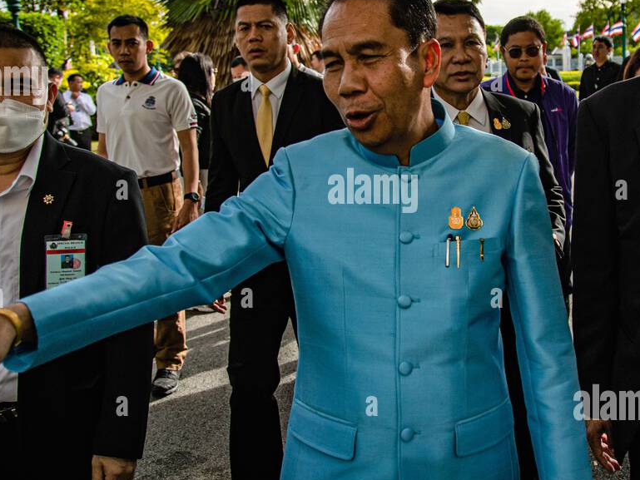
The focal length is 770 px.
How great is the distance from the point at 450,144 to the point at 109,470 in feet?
4.96

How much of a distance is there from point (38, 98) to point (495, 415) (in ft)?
5.86

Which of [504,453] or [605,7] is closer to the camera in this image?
[504,453]

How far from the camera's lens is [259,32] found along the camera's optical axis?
4.27m

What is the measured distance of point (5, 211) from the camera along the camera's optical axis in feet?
8.32

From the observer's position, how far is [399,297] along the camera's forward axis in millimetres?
1685

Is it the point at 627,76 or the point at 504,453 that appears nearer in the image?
the point at 504,453

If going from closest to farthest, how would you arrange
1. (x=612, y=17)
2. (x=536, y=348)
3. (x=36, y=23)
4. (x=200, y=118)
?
(x=536, y=348) → (x=200, y=118) → (x=36, y=23) → (x=612, y=17)

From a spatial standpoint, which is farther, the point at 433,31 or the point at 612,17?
the point at 612,17

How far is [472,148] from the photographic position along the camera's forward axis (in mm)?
1812

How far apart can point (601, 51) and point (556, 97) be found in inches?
330

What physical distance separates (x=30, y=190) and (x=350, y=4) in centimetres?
131

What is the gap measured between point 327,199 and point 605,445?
1303 millimetres

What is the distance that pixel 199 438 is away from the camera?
469 cm

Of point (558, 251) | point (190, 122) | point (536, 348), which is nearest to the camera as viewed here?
point (536, 348)

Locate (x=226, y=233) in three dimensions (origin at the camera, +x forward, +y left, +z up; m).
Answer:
(1.70, 0.20, 0.01)

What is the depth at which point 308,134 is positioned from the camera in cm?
406

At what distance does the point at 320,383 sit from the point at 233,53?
950 cm

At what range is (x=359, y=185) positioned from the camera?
177cm

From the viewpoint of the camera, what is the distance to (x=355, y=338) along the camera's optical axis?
1.71m

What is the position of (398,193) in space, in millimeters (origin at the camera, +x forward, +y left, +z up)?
(1745, -179, 106)

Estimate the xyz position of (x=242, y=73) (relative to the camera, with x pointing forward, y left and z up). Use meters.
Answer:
(8.72, 0.86, 1.87)

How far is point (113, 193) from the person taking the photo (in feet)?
8.54
